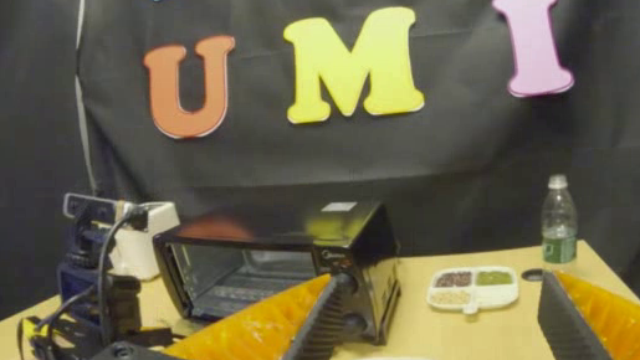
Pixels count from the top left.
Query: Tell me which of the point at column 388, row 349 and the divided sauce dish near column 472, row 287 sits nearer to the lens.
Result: the point at column 388, row 349
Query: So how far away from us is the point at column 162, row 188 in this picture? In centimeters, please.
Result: 116.8 centimeters
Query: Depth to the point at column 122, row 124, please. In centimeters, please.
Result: 117.2 centimeters
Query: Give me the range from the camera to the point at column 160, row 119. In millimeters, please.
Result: 1132 millimeters
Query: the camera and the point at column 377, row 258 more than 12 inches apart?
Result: yes
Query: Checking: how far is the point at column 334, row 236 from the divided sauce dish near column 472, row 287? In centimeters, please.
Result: 29.9 centimeters
